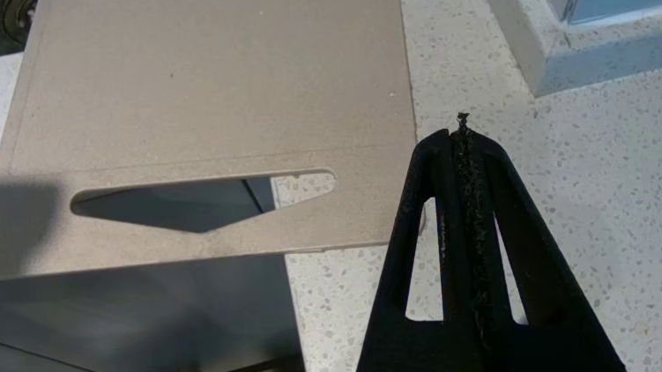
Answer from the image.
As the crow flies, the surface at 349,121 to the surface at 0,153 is 208 millimetres.
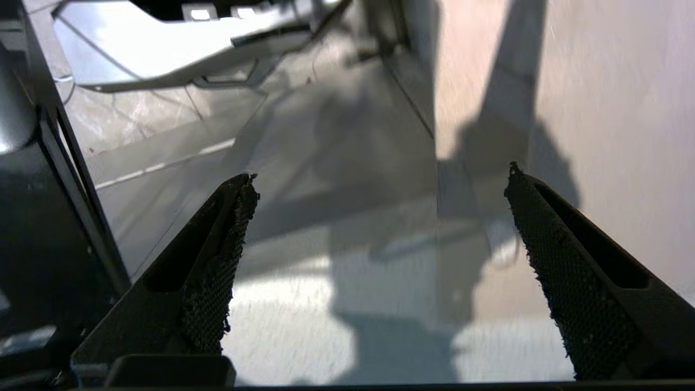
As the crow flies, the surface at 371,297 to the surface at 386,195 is 104 millimetres.
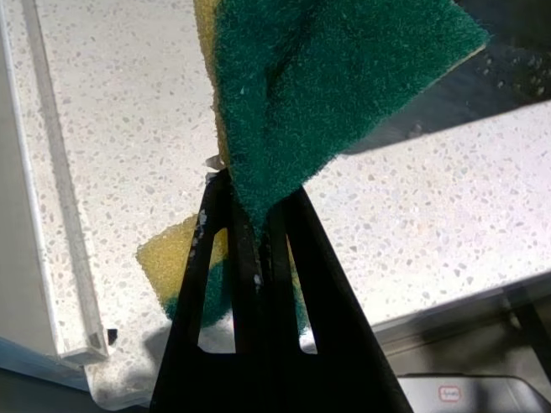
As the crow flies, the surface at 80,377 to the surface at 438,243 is 210 millimetres.
